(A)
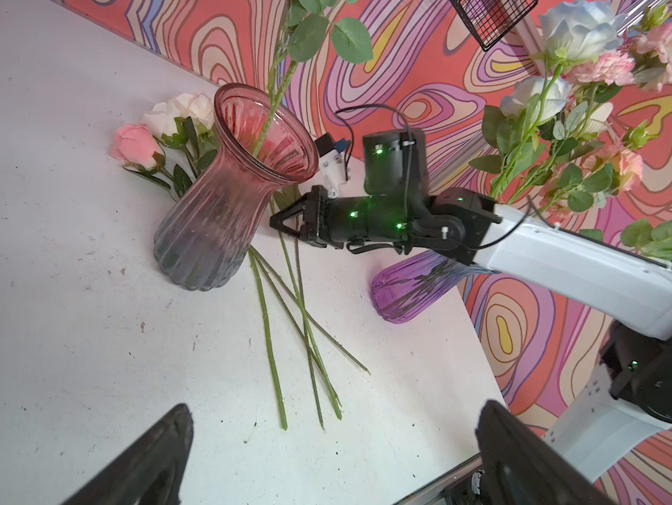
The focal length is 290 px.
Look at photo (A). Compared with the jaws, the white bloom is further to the right in the image.
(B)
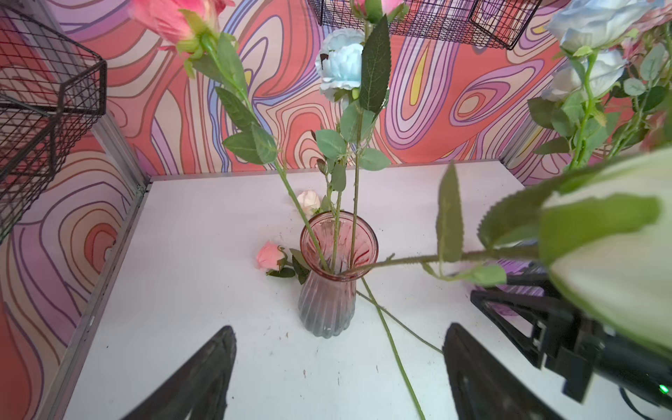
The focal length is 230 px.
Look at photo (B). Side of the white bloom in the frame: right.
